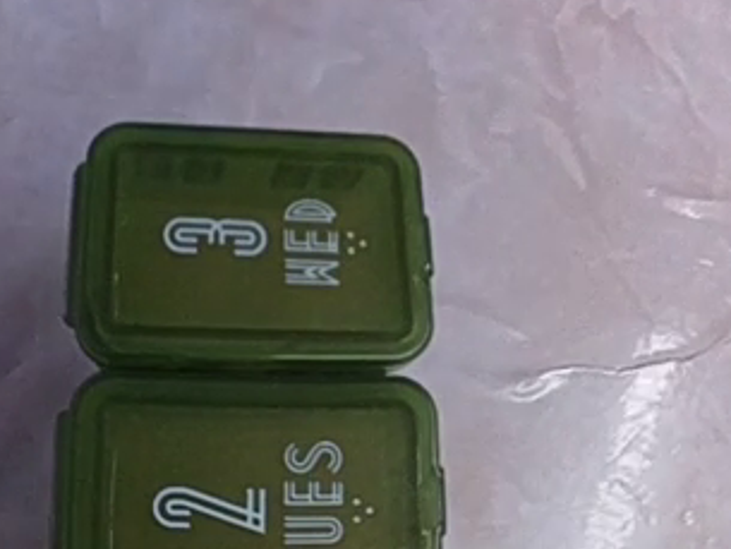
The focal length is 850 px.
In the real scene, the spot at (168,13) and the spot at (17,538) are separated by 119 millimeters, point to point.
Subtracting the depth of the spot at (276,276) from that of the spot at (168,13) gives 93 millimeters.
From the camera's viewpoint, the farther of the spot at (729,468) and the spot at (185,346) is the spot at (729,468).
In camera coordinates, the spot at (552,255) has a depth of 184 millimeters.
